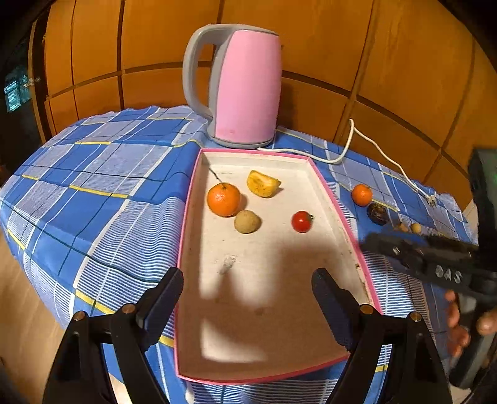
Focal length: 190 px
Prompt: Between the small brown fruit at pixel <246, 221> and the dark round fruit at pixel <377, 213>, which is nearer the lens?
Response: the small brown fruit

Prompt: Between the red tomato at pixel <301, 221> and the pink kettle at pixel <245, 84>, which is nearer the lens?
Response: the red tomato

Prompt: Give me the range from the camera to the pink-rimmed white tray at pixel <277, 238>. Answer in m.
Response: 0.220 m

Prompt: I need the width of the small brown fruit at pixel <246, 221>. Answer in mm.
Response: 27 mm

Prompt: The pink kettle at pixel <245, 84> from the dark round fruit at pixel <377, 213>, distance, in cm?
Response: 31.0 cm

